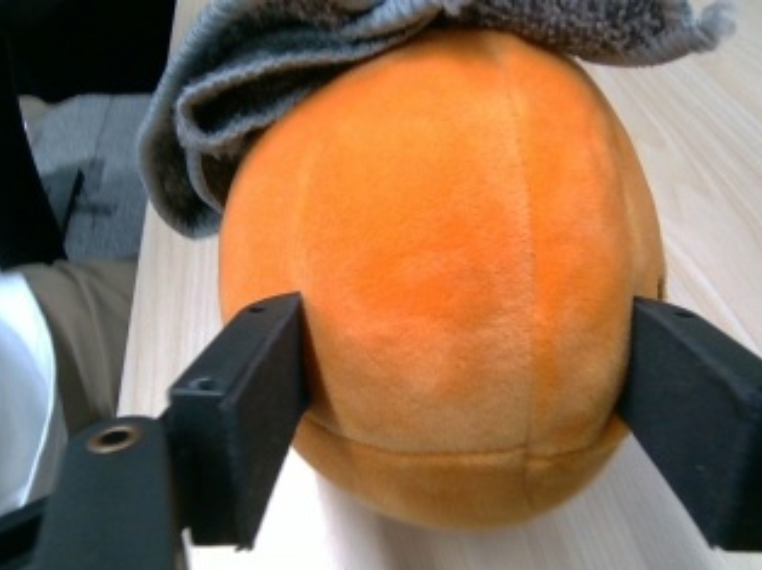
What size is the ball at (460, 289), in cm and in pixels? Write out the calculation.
True size ≈ 8.4 cm
Opposite edges: (341, 79), (575, 492)
Size in the image = √((575 - 341)² + (492 - 79)²) = 475 px
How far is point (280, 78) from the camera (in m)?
0.10
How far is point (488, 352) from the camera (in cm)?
8.0
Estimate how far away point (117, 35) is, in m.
1.14
